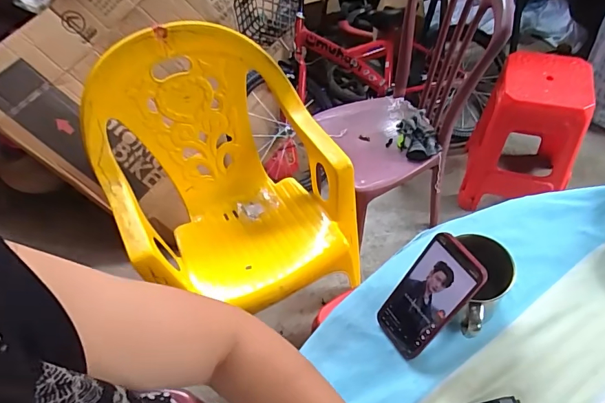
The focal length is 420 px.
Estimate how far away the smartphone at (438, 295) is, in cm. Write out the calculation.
Opposite edges: (468, 251), (388, 339)
Real span parallel to the image plane: about 14.4 cm
Span in the image = sqrt((468 - 388)^2 + (339 - 251)^2) = 119 px
Distance = focal length * real span / span in the image = 420 * 14.4 / 119 = 50.8 cm
